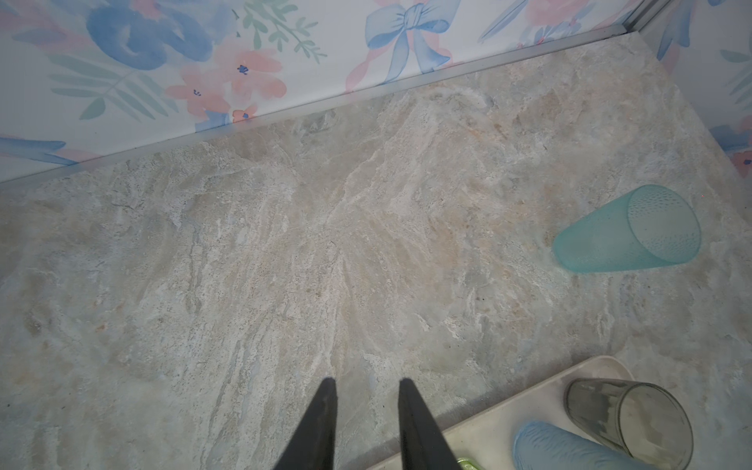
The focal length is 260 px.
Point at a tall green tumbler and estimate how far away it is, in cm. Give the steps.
Pixel: (640, 232)
Endpoints: (621, 196), (630, 269)
Size in the image = √((630 − 621)² + (269 − 196)²) = 74 px
Actual size ≈ 7.5 cm
Distance from the camera = focal length × actual size ÷ size in the image = 260 × 7.5 ÷ 74 = 26.4 cm
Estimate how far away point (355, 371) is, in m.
0.32
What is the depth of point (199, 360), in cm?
30.4
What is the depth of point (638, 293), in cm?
37.3
